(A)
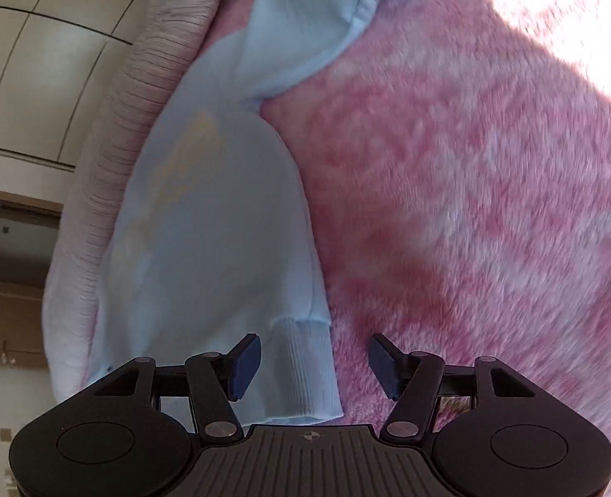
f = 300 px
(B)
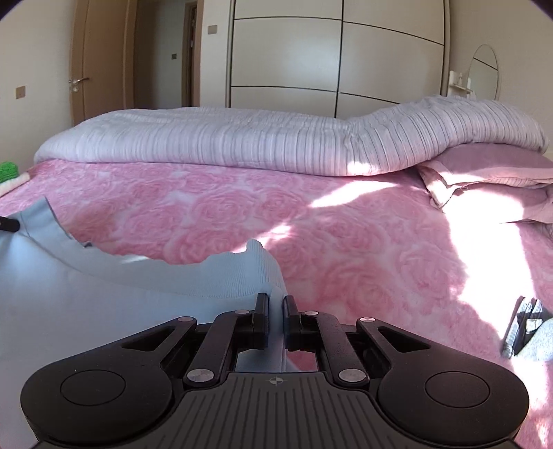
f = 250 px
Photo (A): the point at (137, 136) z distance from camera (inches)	19.1
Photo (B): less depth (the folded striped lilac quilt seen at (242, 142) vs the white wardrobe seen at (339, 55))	folded striped lilac quilt
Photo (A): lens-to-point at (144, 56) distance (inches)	16.3
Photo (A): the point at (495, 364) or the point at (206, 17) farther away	point at (206, 17)
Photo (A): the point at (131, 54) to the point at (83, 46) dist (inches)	56.4
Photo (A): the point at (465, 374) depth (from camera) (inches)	3.2
